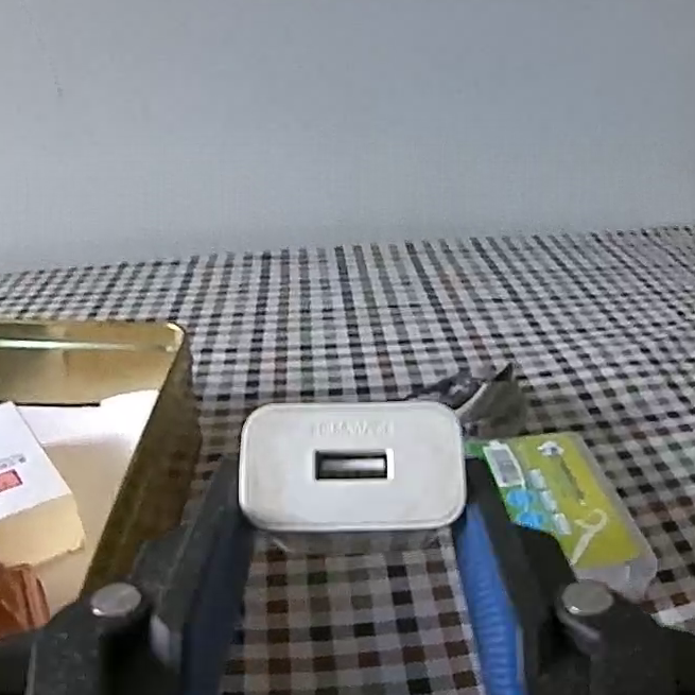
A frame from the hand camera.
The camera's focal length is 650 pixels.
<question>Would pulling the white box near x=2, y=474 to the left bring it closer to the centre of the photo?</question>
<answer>no</answer>
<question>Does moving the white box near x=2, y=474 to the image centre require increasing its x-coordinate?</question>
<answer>yes</answer>
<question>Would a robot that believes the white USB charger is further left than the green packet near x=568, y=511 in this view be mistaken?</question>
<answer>no</answer>
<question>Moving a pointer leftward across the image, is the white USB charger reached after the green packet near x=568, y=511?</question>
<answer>yes</answer>
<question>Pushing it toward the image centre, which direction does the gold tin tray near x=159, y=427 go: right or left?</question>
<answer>right</answer>
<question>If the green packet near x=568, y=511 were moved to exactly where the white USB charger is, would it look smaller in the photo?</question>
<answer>no</answer>
